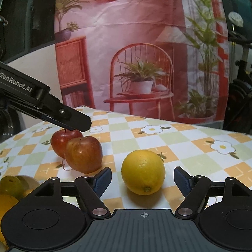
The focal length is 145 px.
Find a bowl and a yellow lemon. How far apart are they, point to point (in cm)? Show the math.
Bowl: pixel (28, 179), depth ~ 17.1 cm
Yellow lemon: pixel (143, 171), depth ~ 15.9 cm
Offset in the image plane ~ 18.8 cm
Depth offset = 17.1 - 15.9 = 1.2 cm
Distance = sqrt(offset in the image plane**2 + depth offset**2) = sqrt(18.8**2 + 1.2**2) = 18.8 cm
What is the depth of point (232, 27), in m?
1.006
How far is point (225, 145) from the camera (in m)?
0.276
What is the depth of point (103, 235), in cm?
4.3
